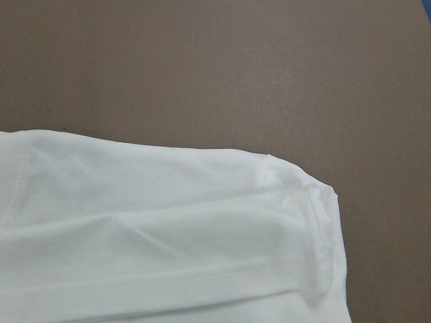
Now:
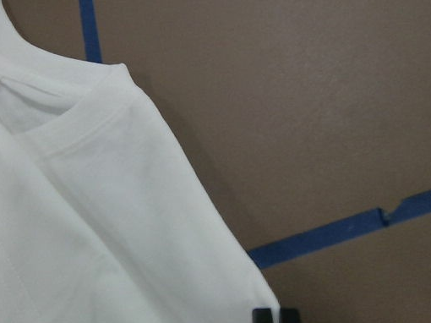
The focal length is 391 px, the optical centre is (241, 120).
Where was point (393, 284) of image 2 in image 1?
out of view
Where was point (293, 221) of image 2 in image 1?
out of view
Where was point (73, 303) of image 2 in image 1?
out of view
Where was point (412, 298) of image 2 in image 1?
out of view
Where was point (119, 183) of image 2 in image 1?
out of view
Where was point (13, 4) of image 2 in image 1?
out of view
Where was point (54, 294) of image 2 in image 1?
out of view
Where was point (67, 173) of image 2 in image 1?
out of view
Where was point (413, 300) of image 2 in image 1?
out of view
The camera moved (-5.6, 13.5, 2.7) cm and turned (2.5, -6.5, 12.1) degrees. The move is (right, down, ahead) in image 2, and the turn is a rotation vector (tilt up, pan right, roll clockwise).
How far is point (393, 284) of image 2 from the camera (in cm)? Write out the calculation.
Match in image 1: out of view, so can't triangulate
Depth: about 17.2 cm
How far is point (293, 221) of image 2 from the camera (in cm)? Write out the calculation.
Match in image 1: out of view, so can't triangulate
Depth: about 19.1 cm
